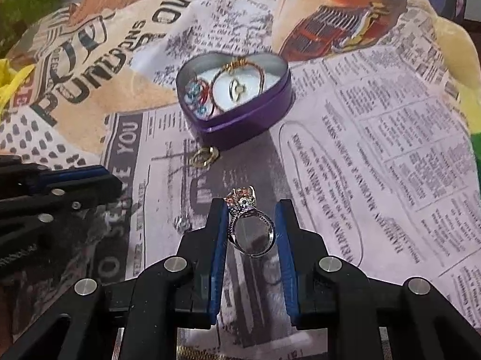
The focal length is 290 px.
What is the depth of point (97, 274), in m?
0.15
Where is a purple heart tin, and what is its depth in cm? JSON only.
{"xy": [228, 128], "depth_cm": 21.6}
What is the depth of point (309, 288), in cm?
7.2
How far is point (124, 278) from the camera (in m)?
0.15
